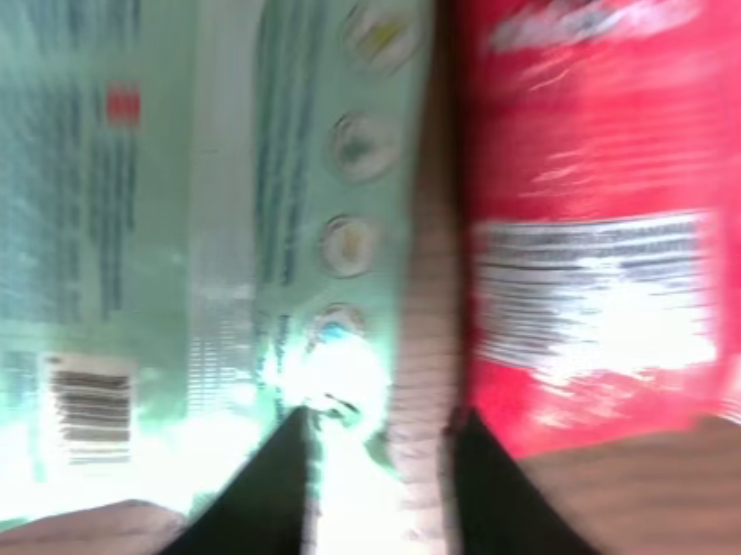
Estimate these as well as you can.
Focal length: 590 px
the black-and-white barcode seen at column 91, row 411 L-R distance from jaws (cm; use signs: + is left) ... 5
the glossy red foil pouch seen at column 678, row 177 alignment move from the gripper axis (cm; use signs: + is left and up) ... [-6, 3]
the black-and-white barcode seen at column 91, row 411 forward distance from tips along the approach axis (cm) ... 1
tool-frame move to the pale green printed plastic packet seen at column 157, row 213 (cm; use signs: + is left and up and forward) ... [4, 3, 2]
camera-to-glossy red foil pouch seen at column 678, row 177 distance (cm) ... 11
